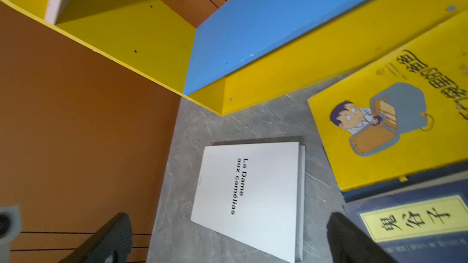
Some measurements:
Q: If the picture loses rows of pixels from its bottom, does the yellow book @ (427, 110) outlast the large white book @ (249, 196)?
A: Yes.
Q: Would moving the large white book @ (249, 196) a bit to the right, as the camera sees it, bring it sideways closer to the yellow label @ (439, 216)?
A: Yes.
Q: Does dragging the yellow label @ (439, 216) leftward take it away from the middle of the image?
A: No.
Q: As a shutter curtain closes across the frame starting from the right, which is hidden last, the yellow book @ (427, 110) or the large white book @ (249, 196)?
A: The large white book.
Q: If you slide a sheet of paper up over the printed photo from its bottom edge, which of the large white book @ (249, 196) or the yellow book @ (427, 110) gets hidden first?
A: The large white book.
